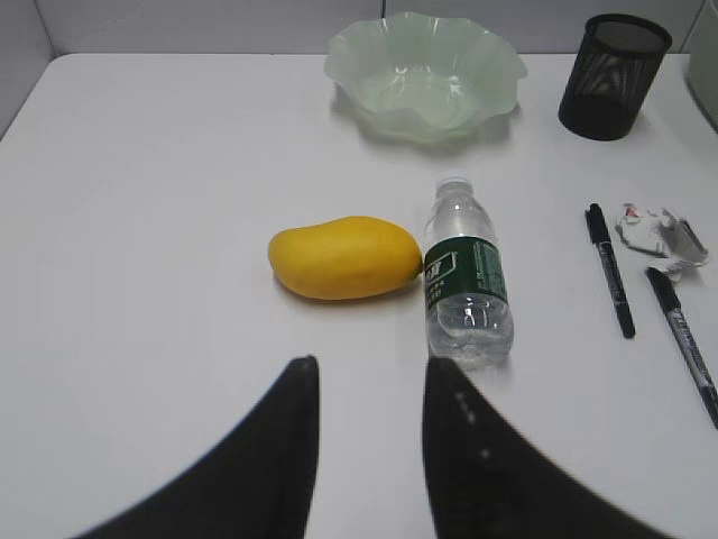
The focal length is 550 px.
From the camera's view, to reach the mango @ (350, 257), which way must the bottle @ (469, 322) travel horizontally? left
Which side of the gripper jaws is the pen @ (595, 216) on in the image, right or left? right
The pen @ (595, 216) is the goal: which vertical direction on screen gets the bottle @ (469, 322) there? up
